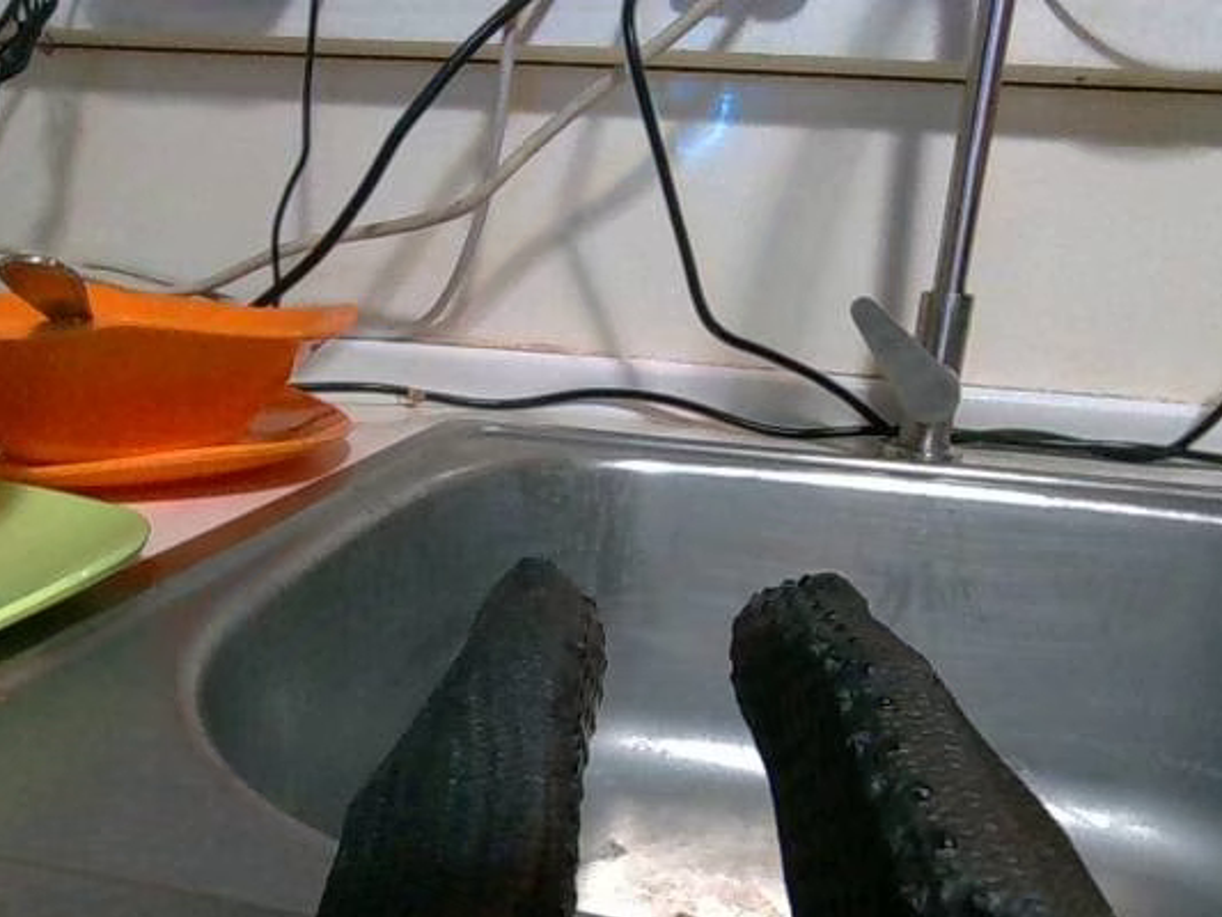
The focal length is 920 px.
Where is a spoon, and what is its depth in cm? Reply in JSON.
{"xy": [42, 280], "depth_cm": 28.5}
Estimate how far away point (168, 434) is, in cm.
35.7
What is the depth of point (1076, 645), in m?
0.469
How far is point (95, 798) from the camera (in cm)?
14.5
